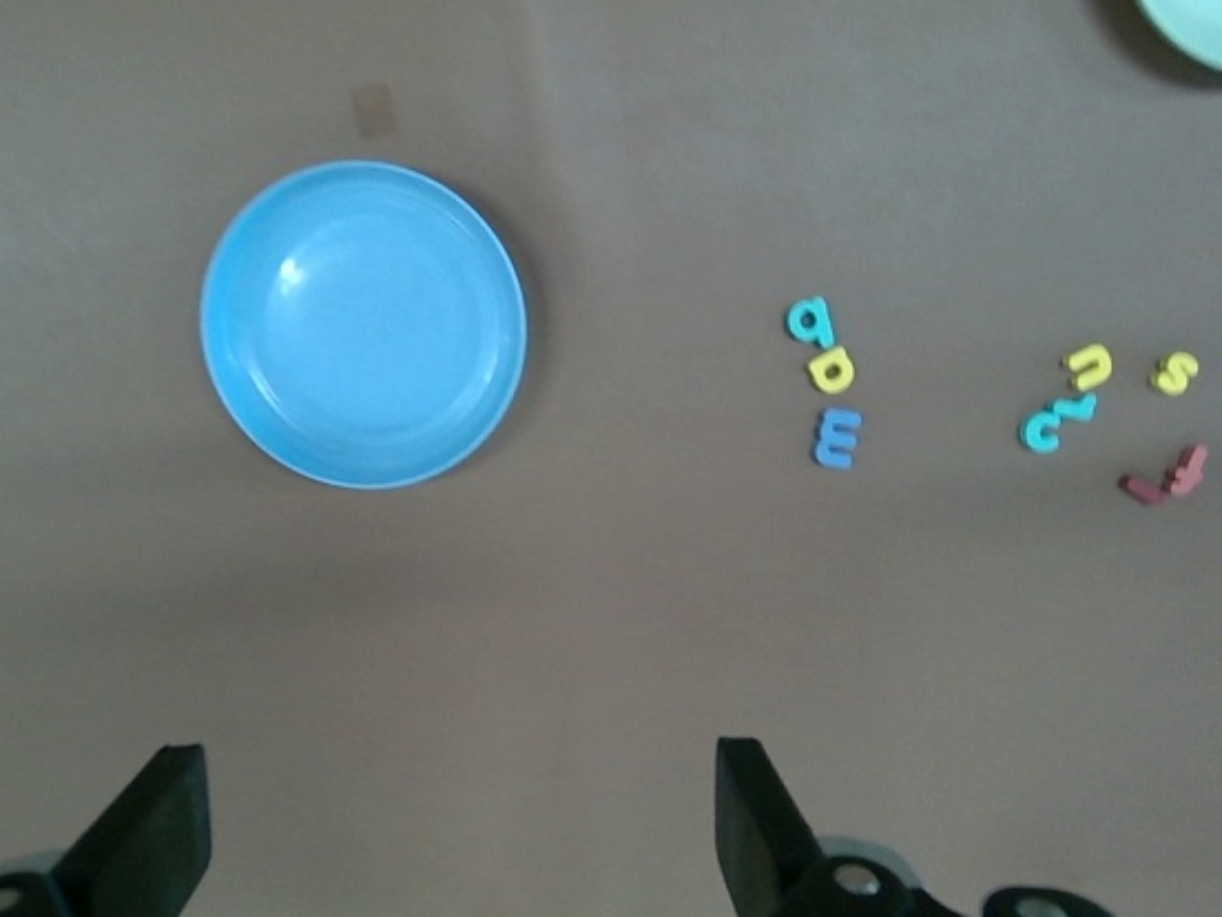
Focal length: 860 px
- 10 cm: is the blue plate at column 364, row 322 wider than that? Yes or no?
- yes
